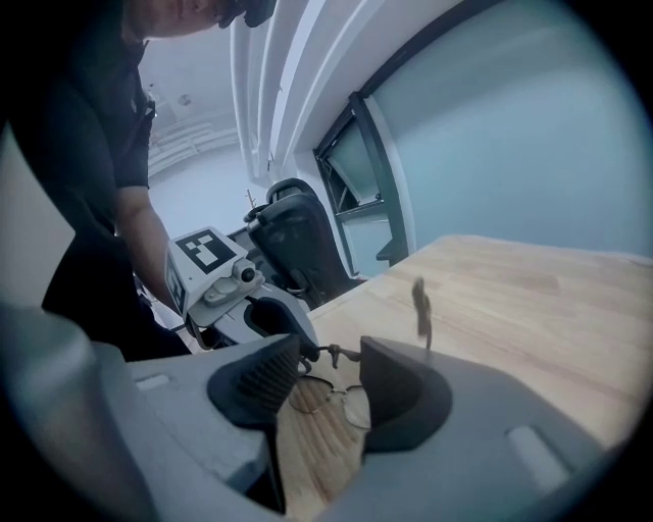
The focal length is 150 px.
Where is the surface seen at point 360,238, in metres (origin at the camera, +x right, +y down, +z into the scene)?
(0.371, -0.254, 1.733)

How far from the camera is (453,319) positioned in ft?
0.614

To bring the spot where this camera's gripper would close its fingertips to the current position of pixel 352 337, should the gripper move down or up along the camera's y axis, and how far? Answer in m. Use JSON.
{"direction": "down", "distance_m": 0.074}

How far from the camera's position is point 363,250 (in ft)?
5.825

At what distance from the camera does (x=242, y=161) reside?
7.081 feet

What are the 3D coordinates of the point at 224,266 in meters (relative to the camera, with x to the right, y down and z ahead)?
(-0.110, 0.007, 0.146)

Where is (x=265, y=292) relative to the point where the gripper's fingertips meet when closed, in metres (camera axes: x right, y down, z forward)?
(-0.072, -0.013, 0.078)

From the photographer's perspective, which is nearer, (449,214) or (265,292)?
(265,292)

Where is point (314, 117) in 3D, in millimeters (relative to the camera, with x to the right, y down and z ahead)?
(-115, -1211, 1027)

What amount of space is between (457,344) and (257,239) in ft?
2.456

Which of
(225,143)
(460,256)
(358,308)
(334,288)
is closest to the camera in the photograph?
(358,308)

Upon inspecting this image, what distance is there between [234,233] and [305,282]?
18.03 inches

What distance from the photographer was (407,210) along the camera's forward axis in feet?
3.377

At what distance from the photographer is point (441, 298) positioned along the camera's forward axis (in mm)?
240

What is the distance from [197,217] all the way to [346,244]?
2388mm

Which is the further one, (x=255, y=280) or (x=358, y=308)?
(x=358, y=308)

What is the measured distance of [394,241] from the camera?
2.400ft

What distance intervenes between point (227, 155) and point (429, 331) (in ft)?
10.595

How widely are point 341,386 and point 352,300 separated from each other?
0.648ft

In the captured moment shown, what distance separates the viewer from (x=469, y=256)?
1.060 feet

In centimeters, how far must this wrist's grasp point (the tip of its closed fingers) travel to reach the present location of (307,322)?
7.3

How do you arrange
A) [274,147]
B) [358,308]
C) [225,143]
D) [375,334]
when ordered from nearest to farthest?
[375,334]
[358,308]
[274,147]
[225,143]

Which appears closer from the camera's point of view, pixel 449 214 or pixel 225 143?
pixel 449 214

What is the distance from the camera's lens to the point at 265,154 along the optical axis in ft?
5.460

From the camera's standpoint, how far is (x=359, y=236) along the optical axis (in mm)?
1739

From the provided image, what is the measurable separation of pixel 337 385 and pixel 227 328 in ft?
0.482

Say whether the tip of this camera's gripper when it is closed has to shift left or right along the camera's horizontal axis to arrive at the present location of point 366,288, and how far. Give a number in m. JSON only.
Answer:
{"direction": "right", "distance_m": 0.102}
